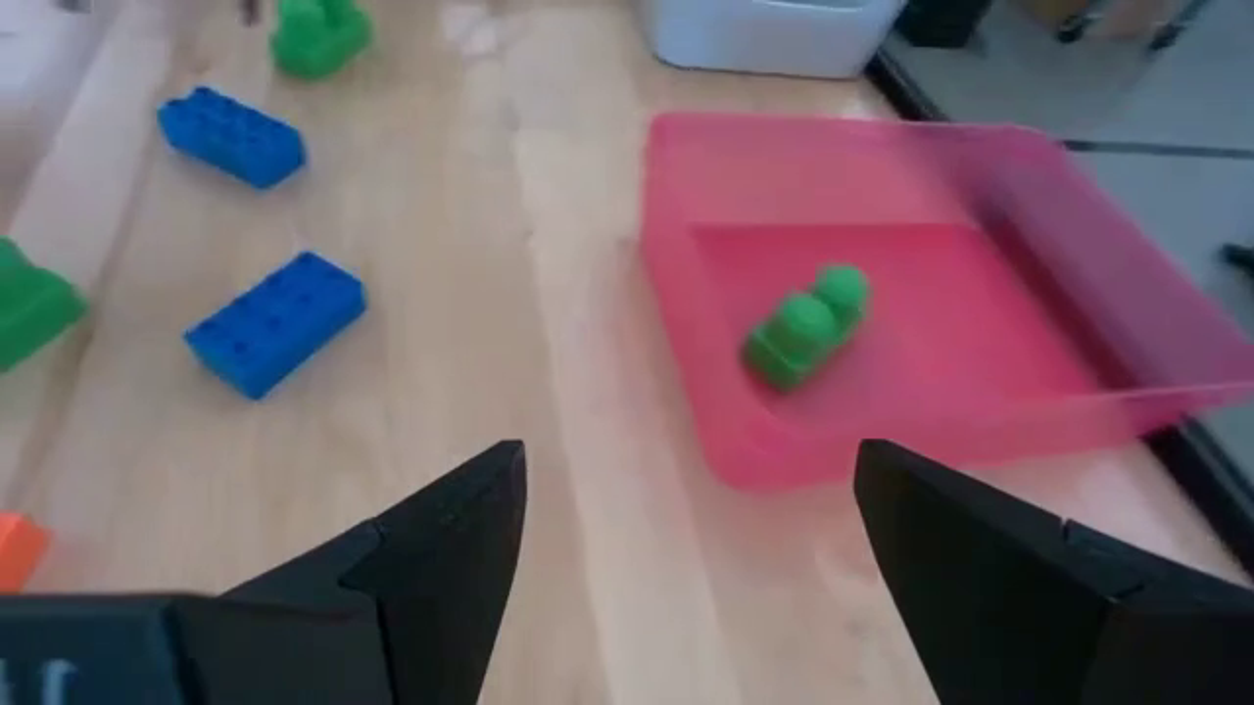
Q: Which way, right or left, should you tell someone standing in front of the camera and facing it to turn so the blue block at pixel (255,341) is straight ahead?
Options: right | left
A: right
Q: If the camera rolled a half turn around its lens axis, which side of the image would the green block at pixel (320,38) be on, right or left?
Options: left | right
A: right
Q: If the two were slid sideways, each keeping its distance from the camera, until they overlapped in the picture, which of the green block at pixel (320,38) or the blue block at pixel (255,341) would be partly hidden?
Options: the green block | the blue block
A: the green block
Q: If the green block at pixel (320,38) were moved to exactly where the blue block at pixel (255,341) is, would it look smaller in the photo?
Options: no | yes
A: no
